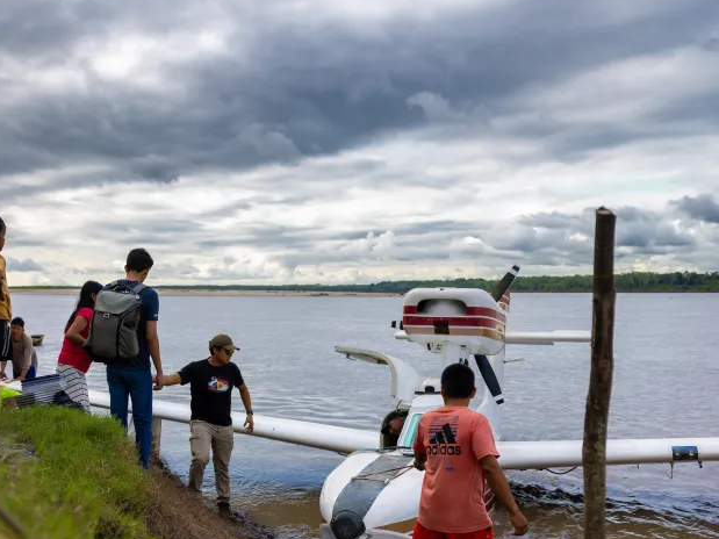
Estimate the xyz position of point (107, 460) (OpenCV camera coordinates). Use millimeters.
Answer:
(-2423, 1842, 7145)

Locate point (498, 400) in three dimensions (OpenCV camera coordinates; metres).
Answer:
(2.32, 2.24, 13.40)

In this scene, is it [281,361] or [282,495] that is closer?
[282,495]

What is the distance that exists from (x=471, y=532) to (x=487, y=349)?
20.5 feet

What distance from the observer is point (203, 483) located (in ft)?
46.6

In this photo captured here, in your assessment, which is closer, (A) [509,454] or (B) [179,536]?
(B) [179,536]

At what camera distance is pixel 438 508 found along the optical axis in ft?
20.5

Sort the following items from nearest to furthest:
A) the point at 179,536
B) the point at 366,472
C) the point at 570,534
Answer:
the point at 179,536 → the point at 366,472 → the point at 570,534

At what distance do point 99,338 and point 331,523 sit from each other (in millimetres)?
3784

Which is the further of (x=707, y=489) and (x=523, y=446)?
(x=707, y=489)

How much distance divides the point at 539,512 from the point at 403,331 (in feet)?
13.9

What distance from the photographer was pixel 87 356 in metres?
9.01

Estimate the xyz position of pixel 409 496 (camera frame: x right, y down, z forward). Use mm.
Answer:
(615, 2848, 9651)

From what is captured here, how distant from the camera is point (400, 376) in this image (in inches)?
545

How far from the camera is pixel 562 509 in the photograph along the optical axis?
559 inches

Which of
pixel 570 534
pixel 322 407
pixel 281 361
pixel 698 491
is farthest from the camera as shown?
pixel 281 361

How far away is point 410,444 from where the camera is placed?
34.6 ft

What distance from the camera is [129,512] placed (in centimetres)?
652

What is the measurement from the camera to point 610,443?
1412 cm

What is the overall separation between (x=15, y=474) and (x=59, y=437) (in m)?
3.58

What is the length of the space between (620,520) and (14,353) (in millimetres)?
10448

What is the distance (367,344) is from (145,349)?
53571mm

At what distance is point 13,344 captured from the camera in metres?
11.5
